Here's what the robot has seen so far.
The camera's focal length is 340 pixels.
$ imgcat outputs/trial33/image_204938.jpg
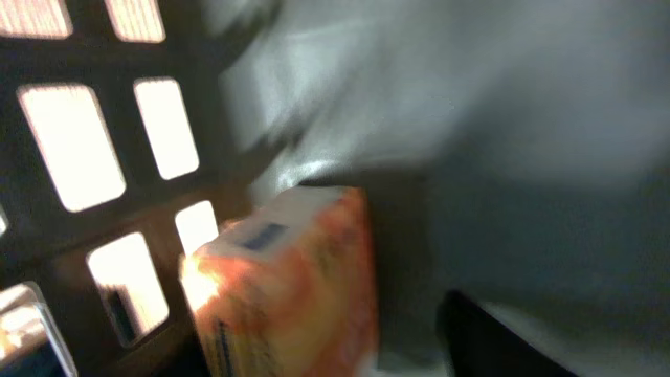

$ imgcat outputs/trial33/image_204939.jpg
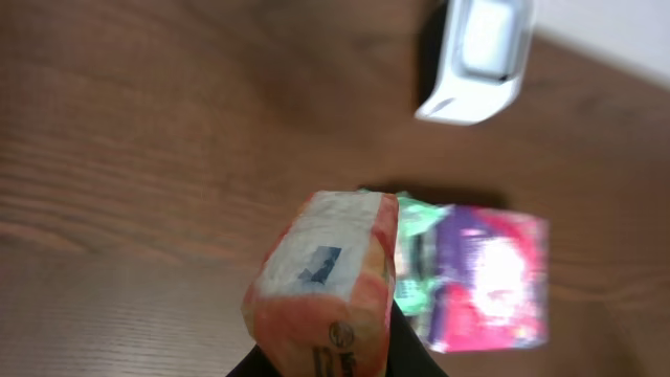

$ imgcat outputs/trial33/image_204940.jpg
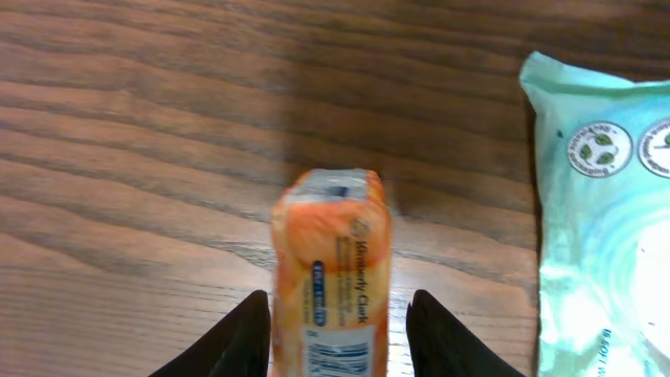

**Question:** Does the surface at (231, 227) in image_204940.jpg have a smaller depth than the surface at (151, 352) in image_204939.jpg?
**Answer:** yes

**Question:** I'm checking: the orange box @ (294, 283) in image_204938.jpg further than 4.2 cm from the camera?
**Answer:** yes

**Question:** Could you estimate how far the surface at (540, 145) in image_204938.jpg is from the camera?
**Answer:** roughly 8.4 cm

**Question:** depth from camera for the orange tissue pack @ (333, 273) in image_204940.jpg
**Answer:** roughly 7.3 cm

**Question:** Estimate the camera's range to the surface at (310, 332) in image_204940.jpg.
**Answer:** roughly 7.5 cm

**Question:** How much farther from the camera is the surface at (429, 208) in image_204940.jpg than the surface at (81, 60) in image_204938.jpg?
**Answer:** 4.6 cm

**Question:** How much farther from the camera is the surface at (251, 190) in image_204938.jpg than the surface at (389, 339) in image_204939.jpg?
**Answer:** 4.8 cm

